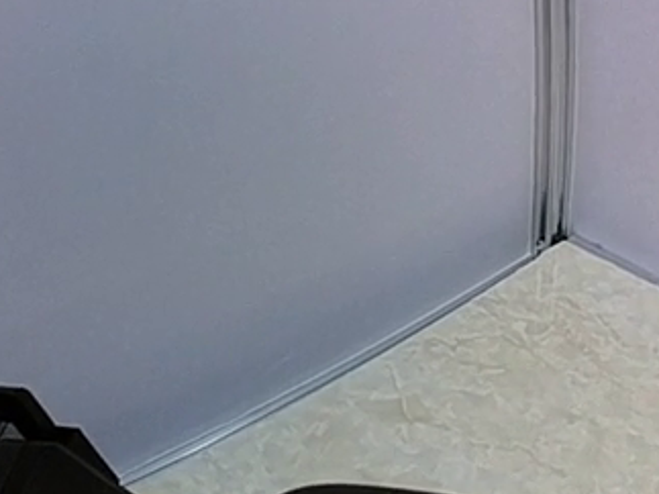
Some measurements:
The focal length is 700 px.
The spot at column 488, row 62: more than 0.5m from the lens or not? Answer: yes
